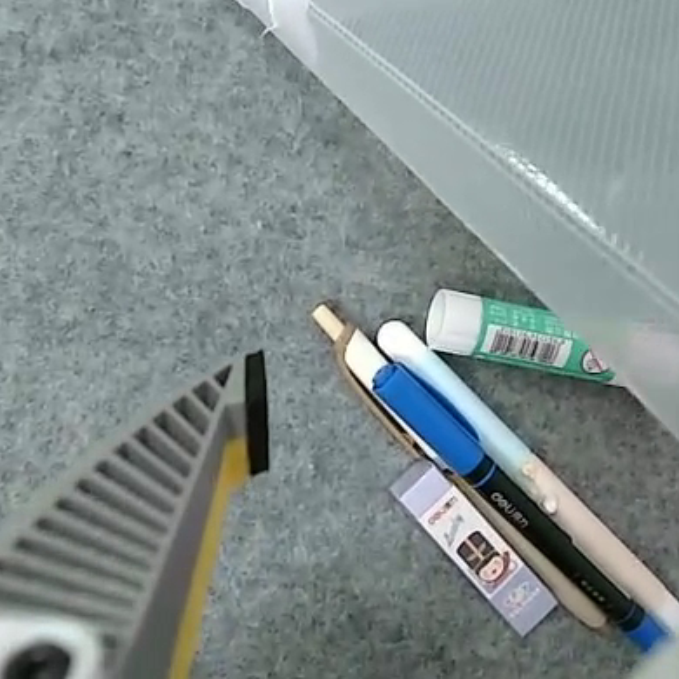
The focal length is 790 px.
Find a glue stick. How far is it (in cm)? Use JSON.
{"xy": [512, 335], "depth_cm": 24.5}
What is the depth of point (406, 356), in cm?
24.9
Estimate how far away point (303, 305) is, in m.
0.256
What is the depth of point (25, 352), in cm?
24.5
